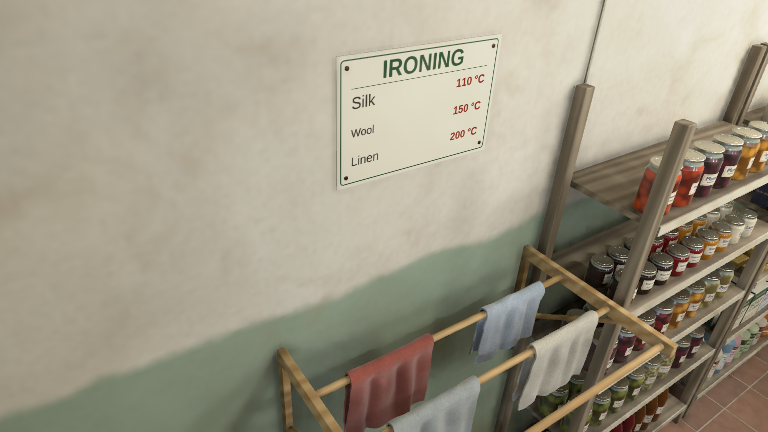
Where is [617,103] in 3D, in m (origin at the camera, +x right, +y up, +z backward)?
(0.685, 0.330, -1.602)

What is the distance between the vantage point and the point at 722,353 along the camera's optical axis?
8.392 feet

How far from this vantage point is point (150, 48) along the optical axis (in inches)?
32.03

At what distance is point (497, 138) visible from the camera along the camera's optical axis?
4.482 ft

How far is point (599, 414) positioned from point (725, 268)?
727mm

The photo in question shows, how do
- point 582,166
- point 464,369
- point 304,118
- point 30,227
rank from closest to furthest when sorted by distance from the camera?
1. point 30,227
2. point 304,118
3. point 582,166
4. point 464,369

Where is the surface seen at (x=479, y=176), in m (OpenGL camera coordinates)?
(0.244, 0.101, -1.396)

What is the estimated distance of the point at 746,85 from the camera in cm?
194.9

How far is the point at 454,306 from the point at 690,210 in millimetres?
691

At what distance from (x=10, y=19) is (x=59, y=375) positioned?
24.25 inches

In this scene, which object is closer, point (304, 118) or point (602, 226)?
point (304, 118)

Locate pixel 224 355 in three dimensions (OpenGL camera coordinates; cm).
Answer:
(-34.6, -30.3, -118.5)

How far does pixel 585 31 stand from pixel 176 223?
107.0 centimetres

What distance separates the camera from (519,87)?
1324mm

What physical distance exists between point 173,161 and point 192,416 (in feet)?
2.037

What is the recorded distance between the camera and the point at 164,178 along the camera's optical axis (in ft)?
3.020

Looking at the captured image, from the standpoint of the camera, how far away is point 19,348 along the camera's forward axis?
915 millimetres

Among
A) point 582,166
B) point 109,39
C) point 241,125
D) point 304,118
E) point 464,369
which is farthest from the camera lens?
point 464,369

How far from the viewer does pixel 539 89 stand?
1.370 metres

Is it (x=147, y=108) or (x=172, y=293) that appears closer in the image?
(x=147, y=108)

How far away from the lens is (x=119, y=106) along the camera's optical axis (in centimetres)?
82.7

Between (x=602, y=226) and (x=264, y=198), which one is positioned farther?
(x=602, y=226)

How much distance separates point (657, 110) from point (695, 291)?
669 mm
